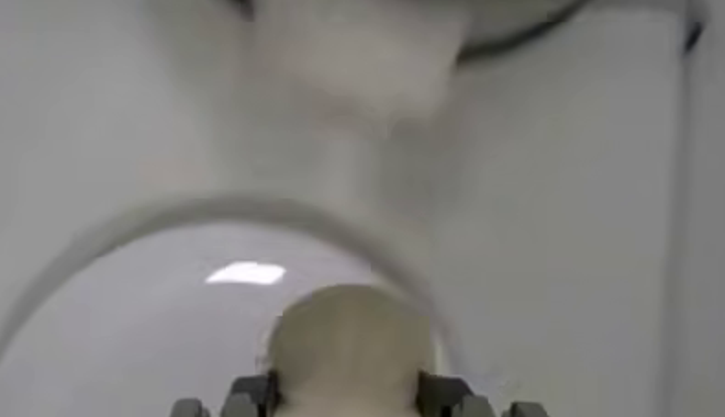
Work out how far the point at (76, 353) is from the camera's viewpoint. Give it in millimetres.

Somewhere near 358 mm.

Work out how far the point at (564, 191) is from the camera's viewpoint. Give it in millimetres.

Somewhere near 487 mm.

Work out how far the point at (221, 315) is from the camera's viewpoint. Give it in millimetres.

Somewhere near 387 mm.

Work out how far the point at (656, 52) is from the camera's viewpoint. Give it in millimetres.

Somewhere near 528 mm.

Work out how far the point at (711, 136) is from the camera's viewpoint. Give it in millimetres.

Somewhere near 515 mm.

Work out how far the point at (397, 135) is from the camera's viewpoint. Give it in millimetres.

Somewhere near 452 mm.

